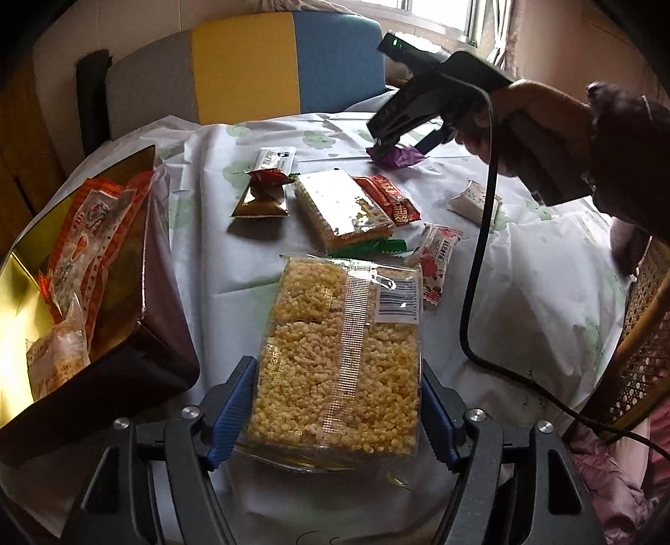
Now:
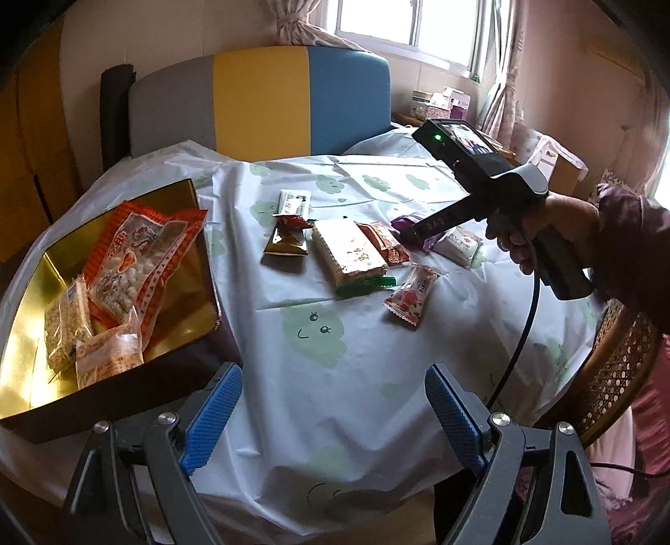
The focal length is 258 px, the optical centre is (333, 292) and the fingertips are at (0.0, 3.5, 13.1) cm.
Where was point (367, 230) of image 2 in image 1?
[365, 183]
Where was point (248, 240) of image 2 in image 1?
[215, 204]
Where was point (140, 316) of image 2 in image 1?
[84, 314]
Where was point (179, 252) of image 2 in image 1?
[121, 228]
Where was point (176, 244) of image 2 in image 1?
[120, 218]
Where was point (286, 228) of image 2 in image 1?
[261, 186]
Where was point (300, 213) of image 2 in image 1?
[280, 167]
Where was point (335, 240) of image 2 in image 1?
[322, 196]
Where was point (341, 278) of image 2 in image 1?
[331, 242]
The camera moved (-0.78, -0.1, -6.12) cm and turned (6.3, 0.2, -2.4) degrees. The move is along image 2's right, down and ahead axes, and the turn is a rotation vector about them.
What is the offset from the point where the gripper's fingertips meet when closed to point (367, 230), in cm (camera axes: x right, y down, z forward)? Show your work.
Match in image 1: (365, 183)
Lens distortion: too large to triangulate
Estimated depth ≈ 29.1 cm
Right of the camera ≈ 4.0 cm
Down from the camera ≈ -7.2 cm
From the fingertips = (right, down, depth) - fingertips = (4.0, -7.2, 29.1) - (0.0, 3.5, 13.1) = (4.0, -10.7, 16.0) cm
Would the fingertips close on that exact spot? no
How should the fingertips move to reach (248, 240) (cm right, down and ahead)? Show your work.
Match in image 1: (215, 204)
Lens distortion: too large to triangulate
Estimated depth ≈ 26.3 cm
Right of the camera ≈ -9.1 cm
Down from the camera ≈ -5.6 cm
From the fingertips = (right, down, depth) - fingertips = (-9.1, -5.6, 26.3) - (0.0, 3.5, 13.1) = (-9.1, -9.1, 13.2) cm
Would the fingertips close on that exact spot? no
